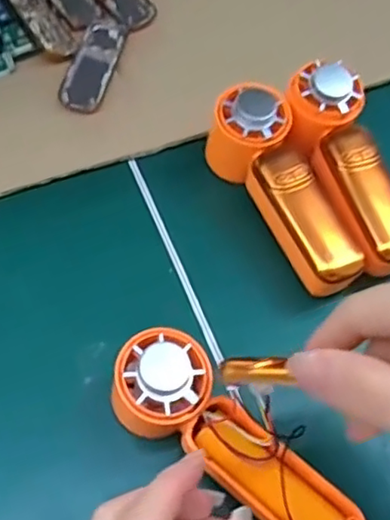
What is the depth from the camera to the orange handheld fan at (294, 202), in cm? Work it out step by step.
Edges: (227, 89), (329, 295)
Real size parallel to the image plane ≈ 13.3 cm
Apparent size = √((329 - 227)² + (295 - 89)²) = 230 px
Focal length ≈ 600 px
Depth = focal length × real size / apparent size = 600 × 13.3 / 230 = 34.7 cm
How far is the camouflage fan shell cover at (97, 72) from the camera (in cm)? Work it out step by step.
Edges: (112, 19), (73, 110)
Real size parallel to the image plane ≈ 6.8 cm
Apparent size = √((112 - 73)² + (110 - 19)²) = 99 px
Depth = focal length × real size / apparent size = 600 × 6.8 / 99 = 41.2 cm
